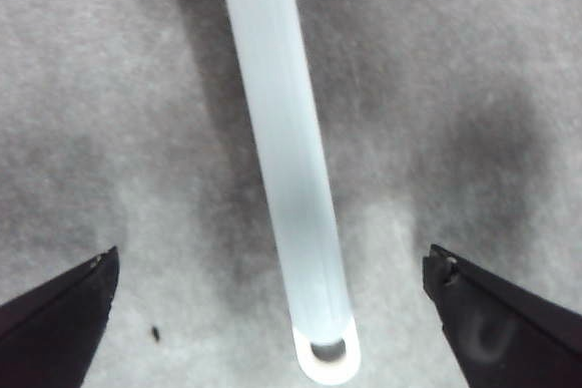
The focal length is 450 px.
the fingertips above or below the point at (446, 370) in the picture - Above.
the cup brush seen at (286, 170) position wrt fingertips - 0.004 metres to the right, 0.027 metres up, 0.003 metres forward.
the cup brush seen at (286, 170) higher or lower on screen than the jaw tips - Higher.
